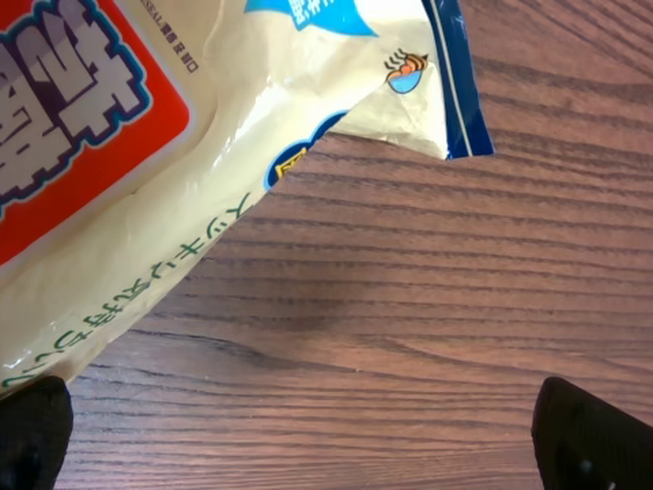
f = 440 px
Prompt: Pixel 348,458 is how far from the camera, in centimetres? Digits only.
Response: 18.5

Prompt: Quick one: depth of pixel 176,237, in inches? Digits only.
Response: 3.0

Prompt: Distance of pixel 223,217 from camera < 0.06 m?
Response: no

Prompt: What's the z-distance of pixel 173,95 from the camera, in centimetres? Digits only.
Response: 7.0

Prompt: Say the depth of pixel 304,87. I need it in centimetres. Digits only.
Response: 7.4

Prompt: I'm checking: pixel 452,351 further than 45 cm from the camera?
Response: no

